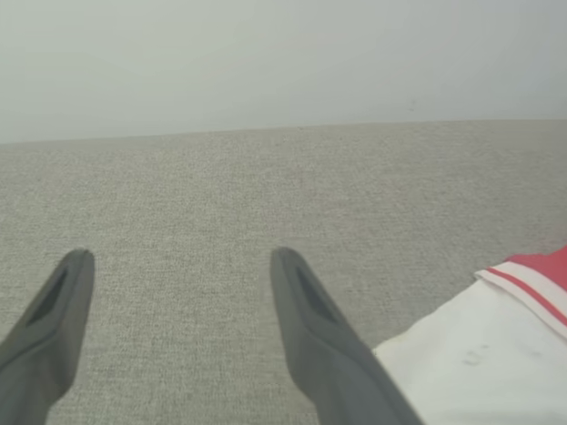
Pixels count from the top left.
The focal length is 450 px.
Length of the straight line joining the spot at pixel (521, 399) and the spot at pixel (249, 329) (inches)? Approximately 4.1 inches.
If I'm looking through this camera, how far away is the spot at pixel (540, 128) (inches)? Approximately 16.3 inches.
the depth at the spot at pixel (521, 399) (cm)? Approximately 16.4 centimeters.
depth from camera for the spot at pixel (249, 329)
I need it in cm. Approximately 20.4 centimeters.
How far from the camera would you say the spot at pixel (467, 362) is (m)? Approximately 0.186 meters.
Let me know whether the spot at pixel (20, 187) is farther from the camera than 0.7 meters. No.
